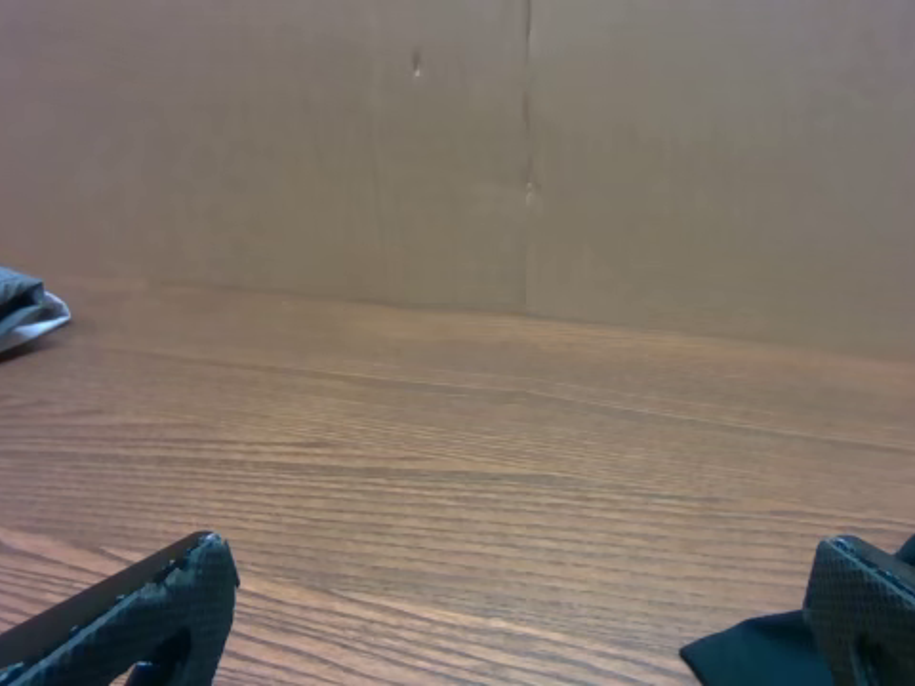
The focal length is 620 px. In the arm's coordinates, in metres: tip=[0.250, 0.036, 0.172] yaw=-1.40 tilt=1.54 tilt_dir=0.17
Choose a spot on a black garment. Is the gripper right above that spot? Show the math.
Black garment: pixel (761, 654)
Spot straight below the gripper: below the picture
Gap right in the picture ≈ 0.118 m
Gap up in the picture ≈ 0.125 m
Picture right, in the arm's axes = (cos(yaw), sin(yaw)) = (cos(-1.40), sin(-1.40)) = (0.170, -0.985)
Picture up, in the arm's axes = (-sin(yaw), cos(yaw)) = (0.985, 0.170)
Move = gap right × picture right + gap up × picture up = 0.118 × (0.170, -0.985) + 0.125 × (0.985, 0.170) = (0.143, -0.095) m
Target = tip + move = (0.250, 0.036) + (0.143, -0.095) = (0.393, -0.059) m
Distance to move = √(0.143² + (-0.095)²) = 0.172 m
Lined up (within 0.02 m)? 0.172 ≥ 0.02, so no
